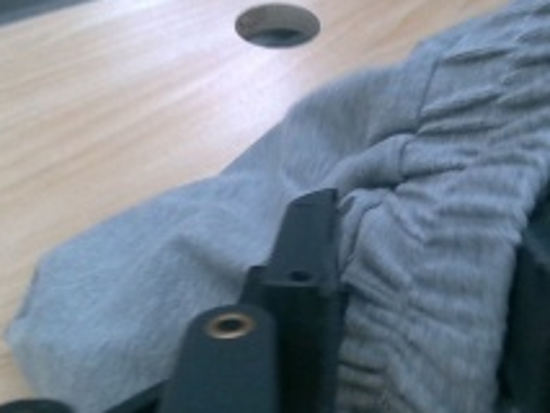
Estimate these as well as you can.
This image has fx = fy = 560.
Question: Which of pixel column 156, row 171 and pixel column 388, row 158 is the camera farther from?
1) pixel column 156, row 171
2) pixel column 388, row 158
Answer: 1)

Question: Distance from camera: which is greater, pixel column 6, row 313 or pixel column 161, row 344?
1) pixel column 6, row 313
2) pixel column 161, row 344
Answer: 1)

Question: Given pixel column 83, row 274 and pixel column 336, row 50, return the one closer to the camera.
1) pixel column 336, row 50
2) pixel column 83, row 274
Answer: 2)

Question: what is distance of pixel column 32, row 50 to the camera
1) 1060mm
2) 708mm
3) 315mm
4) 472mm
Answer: 3)

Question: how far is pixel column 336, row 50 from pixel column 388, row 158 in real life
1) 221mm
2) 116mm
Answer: 1)

